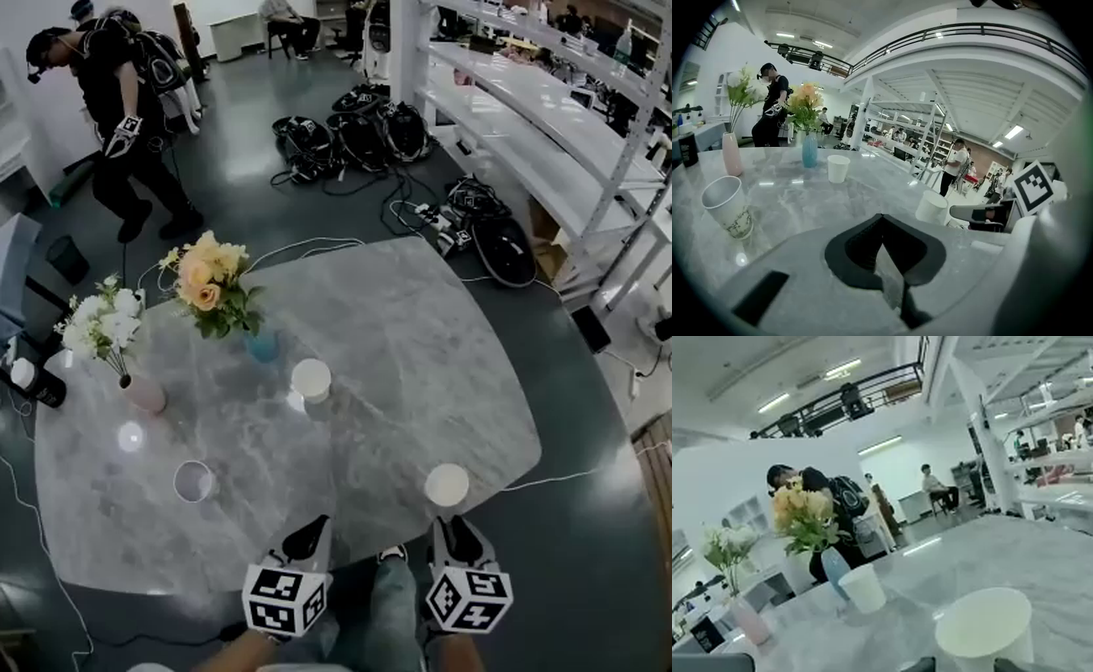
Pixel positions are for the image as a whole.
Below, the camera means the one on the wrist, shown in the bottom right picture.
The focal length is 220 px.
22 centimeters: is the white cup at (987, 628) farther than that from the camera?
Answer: no
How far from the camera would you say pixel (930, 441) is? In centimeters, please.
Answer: 548.7 centimeters
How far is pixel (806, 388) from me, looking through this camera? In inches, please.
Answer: 271.3 inches
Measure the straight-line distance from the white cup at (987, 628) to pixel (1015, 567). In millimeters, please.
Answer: 222 millimeters
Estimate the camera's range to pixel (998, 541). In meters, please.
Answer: 0.421 meters
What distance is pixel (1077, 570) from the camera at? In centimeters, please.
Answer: 20.0 centimeters
